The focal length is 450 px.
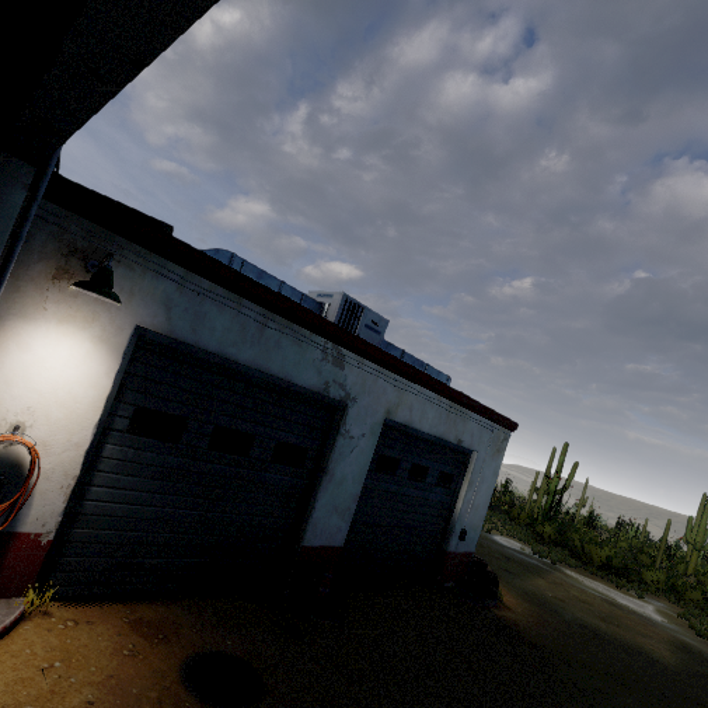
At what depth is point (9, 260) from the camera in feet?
11.5

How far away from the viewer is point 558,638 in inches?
400

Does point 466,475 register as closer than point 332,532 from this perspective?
No

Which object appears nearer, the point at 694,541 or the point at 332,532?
the point at 332,532

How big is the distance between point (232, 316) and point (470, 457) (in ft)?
23.5

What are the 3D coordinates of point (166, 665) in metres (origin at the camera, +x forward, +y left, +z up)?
(4.43, 1.96, -3.24)

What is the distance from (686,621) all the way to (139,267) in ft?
87.3

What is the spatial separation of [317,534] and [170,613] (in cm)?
255

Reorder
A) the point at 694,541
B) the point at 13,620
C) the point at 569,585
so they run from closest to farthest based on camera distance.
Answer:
the point at 13,620, the point at 569,585, the point at 694,541

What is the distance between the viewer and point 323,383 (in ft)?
22.6

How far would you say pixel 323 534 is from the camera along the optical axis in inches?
289

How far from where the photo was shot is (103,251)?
450 cm

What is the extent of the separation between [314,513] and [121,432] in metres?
3.40

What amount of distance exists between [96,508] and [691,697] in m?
12.7

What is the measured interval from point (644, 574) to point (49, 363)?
3367cm

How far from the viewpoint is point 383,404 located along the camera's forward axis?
795 centimetres

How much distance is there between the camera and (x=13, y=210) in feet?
10.7

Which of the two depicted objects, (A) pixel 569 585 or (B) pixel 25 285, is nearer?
(B) pixel 25 285

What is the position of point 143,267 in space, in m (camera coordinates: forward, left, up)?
(4.80, 2.30, 0.94)

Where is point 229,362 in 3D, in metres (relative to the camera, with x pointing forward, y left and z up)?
(5.81, 1.65, -0.12)

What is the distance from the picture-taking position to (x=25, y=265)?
4.06m

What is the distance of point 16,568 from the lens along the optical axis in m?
4.28

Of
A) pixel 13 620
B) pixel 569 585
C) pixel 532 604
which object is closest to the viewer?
pixel 13 620
